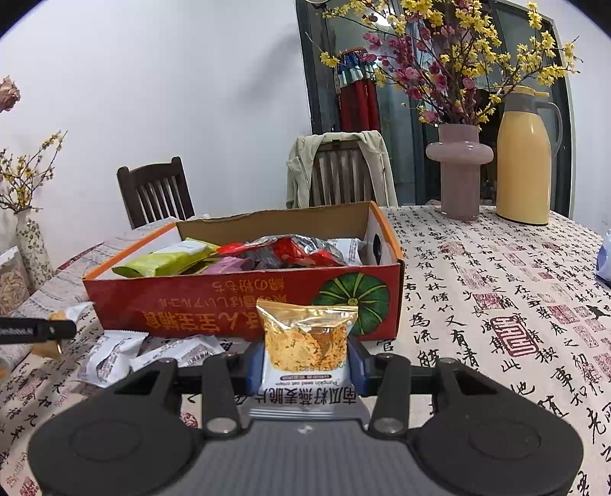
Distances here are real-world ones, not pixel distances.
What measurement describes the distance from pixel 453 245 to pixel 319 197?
108.7 centimetres

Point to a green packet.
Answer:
[168, 261]

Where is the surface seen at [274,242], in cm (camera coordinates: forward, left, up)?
(28.3, 3.3, 3.3)

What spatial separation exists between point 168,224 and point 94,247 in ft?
1.710

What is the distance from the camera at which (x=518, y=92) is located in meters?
0.376

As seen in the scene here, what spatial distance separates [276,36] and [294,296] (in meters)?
2.139

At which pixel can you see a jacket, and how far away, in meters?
[379,161], 1.254 meters

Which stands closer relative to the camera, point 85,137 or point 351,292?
point 351,292

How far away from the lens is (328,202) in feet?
4.619

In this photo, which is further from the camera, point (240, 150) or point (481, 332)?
point (240, 150)

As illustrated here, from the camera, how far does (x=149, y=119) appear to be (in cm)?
95.7

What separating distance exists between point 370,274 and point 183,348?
162mm

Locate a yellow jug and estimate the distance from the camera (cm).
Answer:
(527, 156), 42.0 cm

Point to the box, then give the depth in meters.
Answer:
(244,298), 0.220 meters

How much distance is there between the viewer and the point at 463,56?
0.373m

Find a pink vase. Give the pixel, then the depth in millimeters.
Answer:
(458,171), 489 millimeters

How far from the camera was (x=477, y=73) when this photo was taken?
380 mm

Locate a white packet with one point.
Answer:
[349,249]

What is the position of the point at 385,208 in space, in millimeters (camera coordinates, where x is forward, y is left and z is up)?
(654, -190, 161)

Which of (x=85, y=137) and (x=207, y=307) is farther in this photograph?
(x=85, y=137)

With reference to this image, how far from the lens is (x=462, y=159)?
1.521ft

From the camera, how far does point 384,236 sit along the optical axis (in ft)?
0.874

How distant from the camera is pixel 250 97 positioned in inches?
64.15
